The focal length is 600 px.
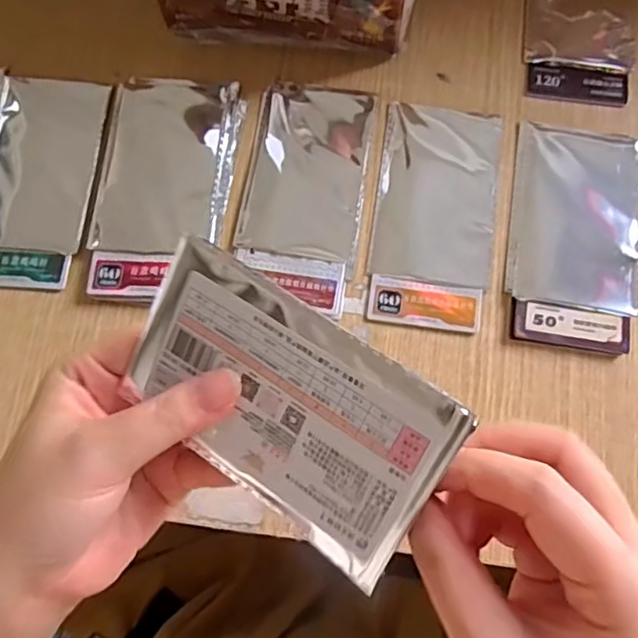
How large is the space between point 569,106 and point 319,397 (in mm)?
292

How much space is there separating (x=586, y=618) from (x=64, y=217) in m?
0.342

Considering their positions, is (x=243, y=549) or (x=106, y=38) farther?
(x=243, y=549)

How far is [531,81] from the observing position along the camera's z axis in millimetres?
384

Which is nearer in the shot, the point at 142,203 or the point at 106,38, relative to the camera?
the point at 142,203

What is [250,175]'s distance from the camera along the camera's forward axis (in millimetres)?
380

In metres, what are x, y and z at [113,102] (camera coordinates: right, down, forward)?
(-0.133, -0.143, 0.394)

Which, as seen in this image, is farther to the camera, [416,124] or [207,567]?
[207,567]

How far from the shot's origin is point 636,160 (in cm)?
36.9

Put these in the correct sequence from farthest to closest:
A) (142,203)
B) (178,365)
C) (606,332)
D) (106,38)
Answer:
(106,38), (142,203), (606,332), (178,365)

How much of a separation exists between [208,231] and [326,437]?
199 mm

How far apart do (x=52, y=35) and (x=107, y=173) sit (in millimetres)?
123

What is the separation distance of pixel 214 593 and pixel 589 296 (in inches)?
14.80

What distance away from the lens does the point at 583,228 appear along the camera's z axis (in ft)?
1.177

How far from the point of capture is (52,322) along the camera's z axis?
0.363 metres

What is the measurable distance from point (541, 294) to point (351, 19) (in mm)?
205

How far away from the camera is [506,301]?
0.350 meters

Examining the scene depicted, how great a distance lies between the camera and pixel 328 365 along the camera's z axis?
0.200 m

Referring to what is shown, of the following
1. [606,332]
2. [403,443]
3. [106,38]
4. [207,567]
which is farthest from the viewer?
[207,567]

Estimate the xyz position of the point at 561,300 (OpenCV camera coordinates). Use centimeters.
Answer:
(14.2, -1.1, 34.4)

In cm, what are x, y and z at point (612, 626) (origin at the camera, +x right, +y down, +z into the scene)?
(8.2, 8.5, 16.8)

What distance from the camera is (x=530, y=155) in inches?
14.70

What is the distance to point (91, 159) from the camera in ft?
1.255
